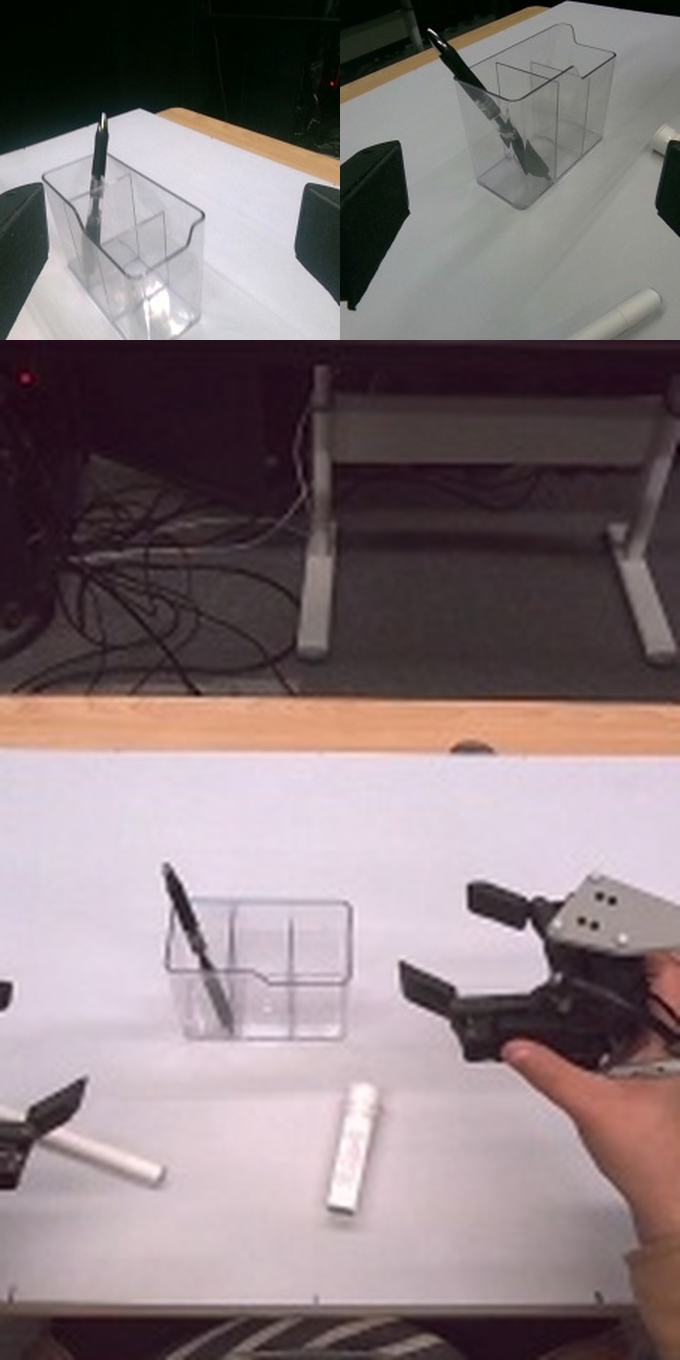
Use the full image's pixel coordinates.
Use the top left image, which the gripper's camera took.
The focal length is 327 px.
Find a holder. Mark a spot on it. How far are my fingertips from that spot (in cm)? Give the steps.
Where the fingertips would meet: at (163, 198), depth: about 11.2 cm
Holder: at (135, 247), depth: about 23.7 cm
Forward = object depth - fingertip depth = 23.7 - 11.2 = 12.5 cm
Right of the fingertips: about -1.1 cm
Down from the fingertips: about 4.3 cm
Straight-line distance = sqrt(forward^2 + right^2 + down^2) = sqrt(12.5^2 + (-1.1)^2 + 4.3^2) = 13.3 cm
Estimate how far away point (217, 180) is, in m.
0.426
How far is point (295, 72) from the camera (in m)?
1.478
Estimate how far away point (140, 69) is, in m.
1.286
